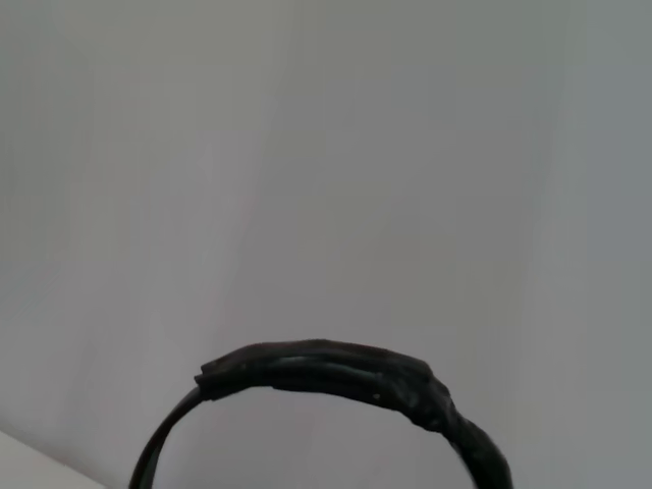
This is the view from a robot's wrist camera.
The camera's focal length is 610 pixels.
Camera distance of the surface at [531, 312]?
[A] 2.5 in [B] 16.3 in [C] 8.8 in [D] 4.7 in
[B] 16.3 in
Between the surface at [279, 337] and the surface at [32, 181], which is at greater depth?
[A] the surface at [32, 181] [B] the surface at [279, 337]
[A] the surface at [32, 181]
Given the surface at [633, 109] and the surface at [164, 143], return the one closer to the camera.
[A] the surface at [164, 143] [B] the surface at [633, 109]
[B] the surface at [633, 109]
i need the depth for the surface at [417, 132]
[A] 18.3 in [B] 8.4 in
[A] 18.3 in
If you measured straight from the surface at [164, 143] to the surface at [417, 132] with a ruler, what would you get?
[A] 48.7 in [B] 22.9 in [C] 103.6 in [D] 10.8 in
[D] 10.8 in
